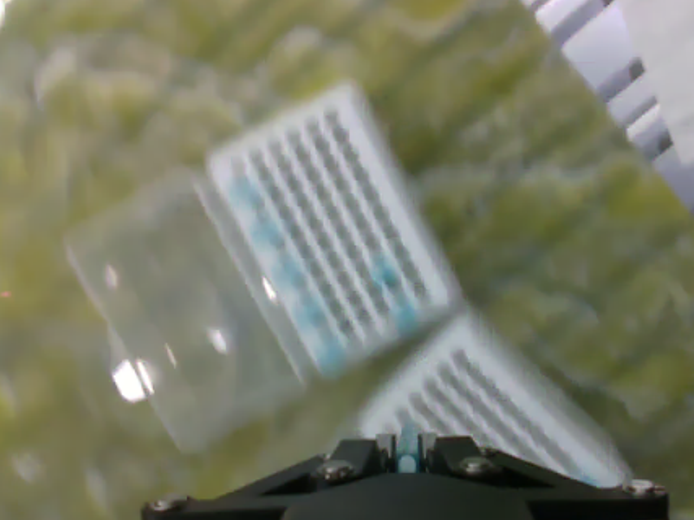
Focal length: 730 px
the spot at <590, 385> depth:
16 inches
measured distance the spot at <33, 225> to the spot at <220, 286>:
4 inches
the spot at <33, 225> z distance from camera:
18 inches
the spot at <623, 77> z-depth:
15 inches
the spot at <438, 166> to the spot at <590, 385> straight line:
6 inches
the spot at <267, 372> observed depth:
17 inches
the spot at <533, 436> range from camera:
14 inches
